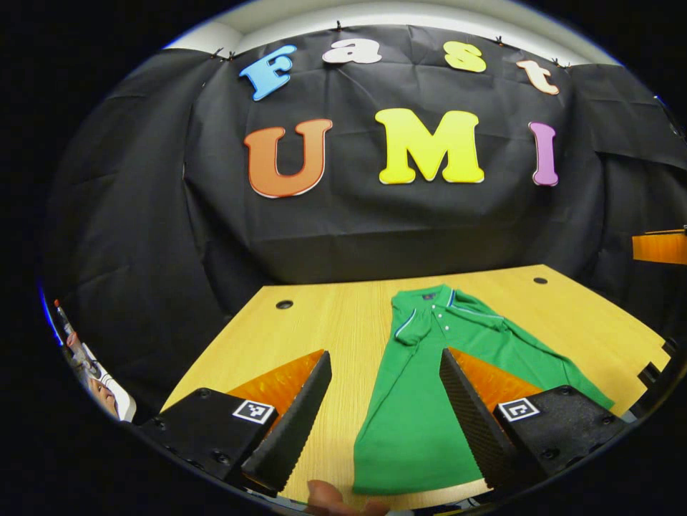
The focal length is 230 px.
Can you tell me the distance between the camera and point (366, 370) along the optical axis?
350 millimetres

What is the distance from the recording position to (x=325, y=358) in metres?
0.134

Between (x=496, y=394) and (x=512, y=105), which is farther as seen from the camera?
(x=512, y=105)

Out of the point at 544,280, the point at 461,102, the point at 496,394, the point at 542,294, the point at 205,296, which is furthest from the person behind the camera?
the point at 205,296

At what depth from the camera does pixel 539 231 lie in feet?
2.073

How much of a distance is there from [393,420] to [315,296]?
482mm

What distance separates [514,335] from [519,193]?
1.966 ft

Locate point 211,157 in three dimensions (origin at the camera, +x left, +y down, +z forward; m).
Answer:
(0.539, -0.435, 0.705)

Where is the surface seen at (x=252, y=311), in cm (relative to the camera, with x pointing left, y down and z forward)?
(26.8, 17.0, 61.3)

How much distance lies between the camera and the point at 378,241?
28.71 inches

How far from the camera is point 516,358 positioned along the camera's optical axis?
271 mm

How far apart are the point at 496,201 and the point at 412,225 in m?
0.317

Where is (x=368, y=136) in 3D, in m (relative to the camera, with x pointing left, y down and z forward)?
(-0.064, -0.455, 0.657)

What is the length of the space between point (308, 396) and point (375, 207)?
67.4cm

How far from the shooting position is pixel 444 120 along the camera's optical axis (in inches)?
23.35

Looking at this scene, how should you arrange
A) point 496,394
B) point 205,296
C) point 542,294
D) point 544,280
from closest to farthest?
point 496,394, point 542,294, point 544,280, point 205,296

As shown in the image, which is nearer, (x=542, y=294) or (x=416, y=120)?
(x=542, y=294)

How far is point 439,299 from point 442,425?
0.361 meters

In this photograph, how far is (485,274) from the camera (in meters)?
0.646

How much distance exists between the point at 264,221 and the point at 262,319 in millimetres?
388

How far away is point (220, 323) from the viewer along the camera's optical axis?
80.6cm

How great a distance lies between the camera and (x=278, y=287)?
0.776 metres

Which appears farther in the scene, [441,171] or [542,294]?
[441,171]
